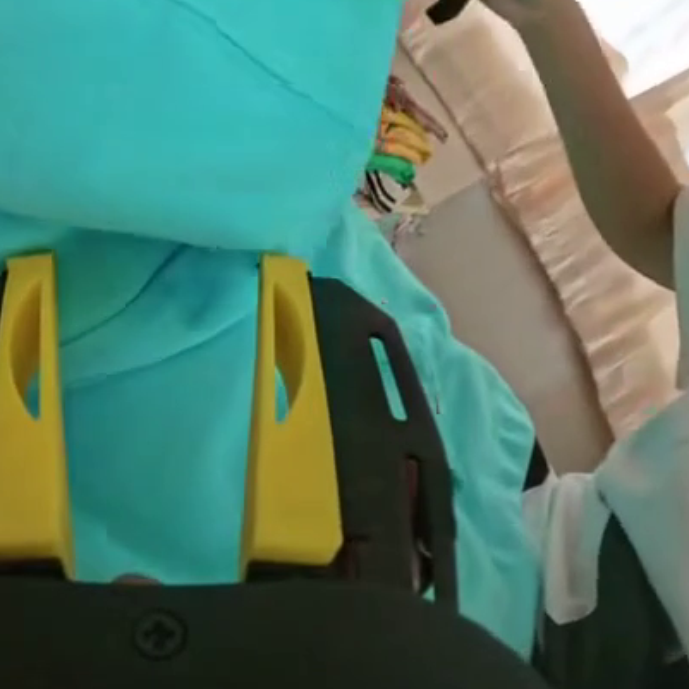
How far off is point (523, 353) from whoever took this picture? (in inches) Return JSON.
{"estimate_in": 77.1}
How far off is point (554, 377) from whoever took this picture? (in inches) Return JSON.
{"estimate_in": 76.1}
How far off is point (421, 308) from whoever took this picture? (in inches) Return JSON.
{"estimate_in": 21.4}
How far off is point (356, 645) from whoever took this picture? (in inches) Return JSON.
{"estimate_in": 2.2}
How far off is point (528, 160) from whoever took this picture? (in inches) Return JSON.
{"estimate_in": 70.3}
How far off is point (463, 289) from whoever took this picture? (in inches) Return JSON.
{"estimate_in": 78.6}
